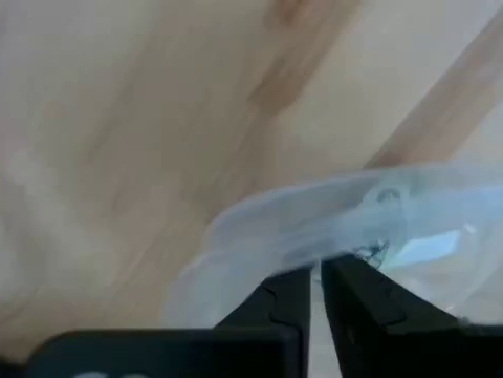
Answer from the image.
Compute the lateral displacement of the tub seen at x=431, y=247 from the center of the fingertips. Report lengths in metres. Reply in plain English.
Laterally, the tub seen at x=431, y=247 lies away from the gripper tips by 0.056 metres to the right.
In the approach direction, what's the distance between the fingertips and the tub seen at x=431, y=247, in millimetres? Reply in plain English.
Depth-wise, along the approach, the tub seen at x=431, y=247 lies in front of the fingers by 37 millimetres.
